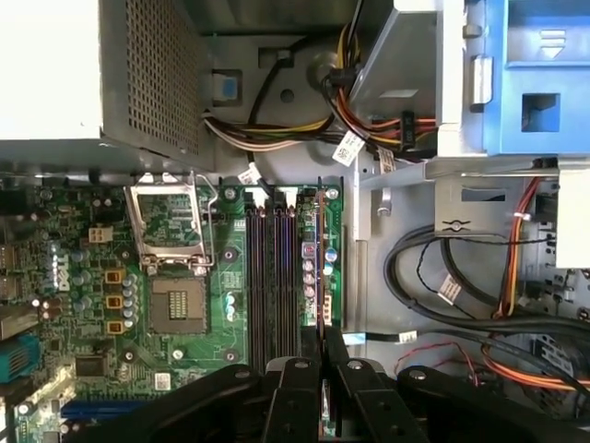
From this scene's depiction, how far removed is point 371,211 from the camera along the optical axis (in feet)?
0.881

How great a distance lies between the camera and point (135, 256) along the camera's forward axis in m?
0.261

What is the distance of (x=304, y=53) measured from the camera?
25.9cm

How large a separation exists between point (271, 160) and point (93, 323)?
0.176m

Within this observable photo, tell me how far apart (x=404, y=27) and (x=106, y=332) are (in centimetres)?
26.9

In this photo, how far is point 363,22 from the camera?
6.91 inches

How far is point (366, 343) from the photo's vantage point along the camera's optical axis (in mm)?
275

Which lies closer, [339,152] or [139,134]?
[139,134]

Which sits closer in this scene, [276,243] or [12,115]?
[12,115]

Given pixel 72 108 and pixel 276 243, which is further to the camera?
pixel 276 243

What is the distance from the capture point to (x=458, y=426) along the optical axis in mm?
92

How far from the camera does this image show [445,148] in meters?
0.112

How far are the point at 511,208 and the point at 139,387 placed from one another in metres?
0.280

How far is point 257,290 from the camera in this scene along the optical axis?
25.6 centimetres

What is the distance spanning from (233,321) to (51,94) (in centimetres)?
18.9

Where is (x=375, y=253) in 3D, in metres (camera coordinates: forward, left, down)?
(0.272, -0.060, 0.021)

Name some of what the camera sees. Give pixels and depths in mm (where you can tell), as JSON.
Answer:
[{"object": "processor socket", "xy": [176, 299], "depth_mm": 261}, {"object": "ram", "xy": [320, 278]}]

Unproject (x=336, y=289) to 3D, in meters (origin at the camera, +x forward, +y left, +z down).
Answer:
(0.260, -0.029, 0.046)
